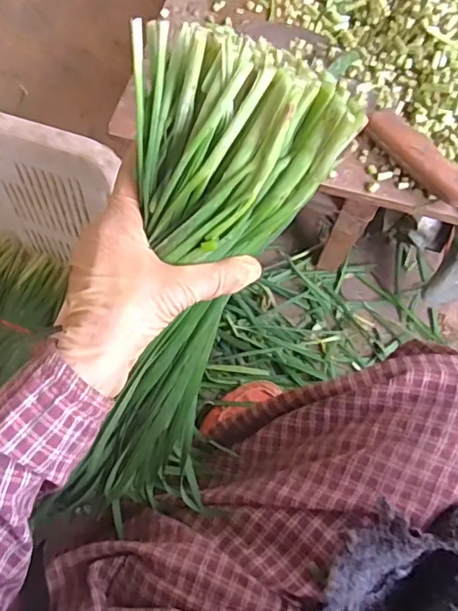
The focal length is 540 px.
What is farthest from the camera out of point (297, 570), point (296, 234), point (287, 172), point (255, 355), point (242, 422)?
point (296, 234)

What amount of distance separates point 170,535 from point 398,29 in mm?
527

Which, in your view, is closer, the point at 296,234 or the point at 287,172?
the point at 287,172

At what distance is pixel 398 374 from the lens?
438mm

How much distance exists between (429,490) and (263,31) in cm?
47.9

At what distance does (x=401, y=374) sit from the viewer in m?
0.434

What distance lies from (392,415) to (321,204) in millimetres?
415

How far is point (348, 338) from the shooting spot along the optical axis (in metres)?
0.871

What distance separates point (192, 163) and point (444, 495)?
0.284m

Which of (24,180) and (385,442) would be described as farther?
(24,180)

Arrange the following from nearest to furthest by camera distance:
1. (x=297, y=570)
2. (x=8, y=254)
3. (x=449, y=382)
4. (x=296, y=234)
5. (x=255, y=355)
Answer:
1. (x=297, y=570)
2. (x=449, y=382)
3. (x=8, y=254)
4. (x=255, y=355)
5. (x=296, y=234)

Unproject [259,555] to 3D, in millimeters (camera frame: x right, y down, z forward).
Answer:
(21, 181, 397)

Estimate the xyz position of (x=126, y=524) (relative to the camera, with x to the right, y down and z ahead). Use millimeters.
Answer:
(-89, 187, 454)

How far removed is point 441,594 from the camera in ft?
1.251

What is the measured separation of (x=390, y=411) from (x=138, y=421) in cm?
19.3

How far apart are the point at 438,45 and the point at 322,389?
356 millimetres

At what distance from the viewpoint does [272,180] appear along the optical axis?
295 mm

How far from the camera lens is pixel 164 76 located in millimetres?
281

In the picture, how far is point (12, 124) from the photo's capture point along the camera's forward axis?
54.3 cm

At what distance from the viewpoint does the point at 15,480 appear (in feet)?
0.952

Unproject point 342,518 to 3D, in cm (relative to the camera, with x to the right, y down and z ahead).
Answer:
(7.8, 15.0, 39.4)

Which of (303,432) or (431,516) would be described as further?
(303,432)

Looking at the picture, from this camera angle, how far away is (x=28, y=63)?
101.9 centimetres
